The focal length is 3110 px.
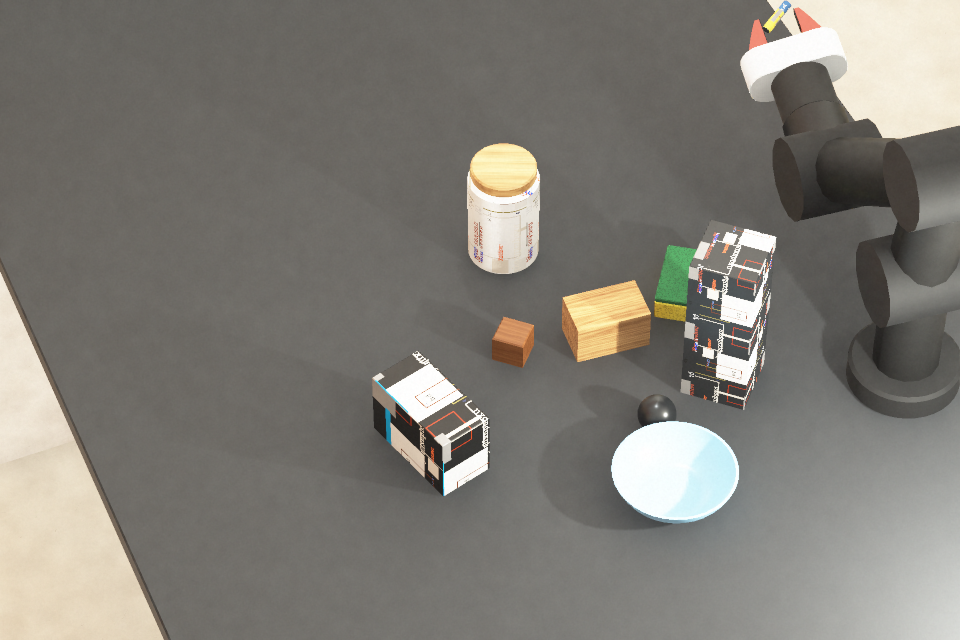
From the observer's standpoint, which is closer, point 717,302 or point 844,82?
point 717,302

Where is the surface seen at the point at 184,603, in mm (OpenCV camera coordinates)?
(-308, 296, 3249)

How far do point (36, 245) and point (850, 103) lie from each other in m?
1.873

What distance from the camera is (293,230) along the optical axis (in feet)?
11.852

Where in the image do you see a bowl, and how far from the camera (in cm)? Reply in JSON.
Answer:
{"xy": [675, 471], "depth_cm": 336.3}

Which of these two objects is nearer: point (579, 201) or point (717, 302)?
point (717, 302)

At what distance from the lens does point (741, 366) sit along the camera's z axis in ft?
11.075

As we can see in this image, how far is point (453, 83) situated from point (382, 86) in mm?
86

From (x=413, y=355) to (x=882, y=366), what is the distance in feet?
1.688

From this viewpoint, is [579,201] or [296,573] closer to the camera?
[296,573]

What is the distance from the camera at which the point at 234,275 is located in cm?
356.5

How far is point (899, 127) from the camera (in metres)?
5.039

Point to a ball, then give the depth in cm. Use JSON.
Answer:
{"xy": [656, 410], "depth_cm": 337.4}

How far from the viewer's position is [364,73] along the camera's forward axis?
3.791 metres

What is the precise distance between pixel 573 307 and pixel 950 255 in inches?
17.55

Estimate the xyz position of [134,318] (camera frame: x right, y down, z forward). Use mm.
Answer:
(-391, -2, 3520)

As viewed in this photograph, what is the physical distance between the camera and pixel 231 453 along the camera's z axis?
3386 millimetres

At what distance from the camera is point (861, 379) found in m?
3.411

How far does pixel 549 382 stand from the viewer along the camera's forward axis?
3454 millimetres
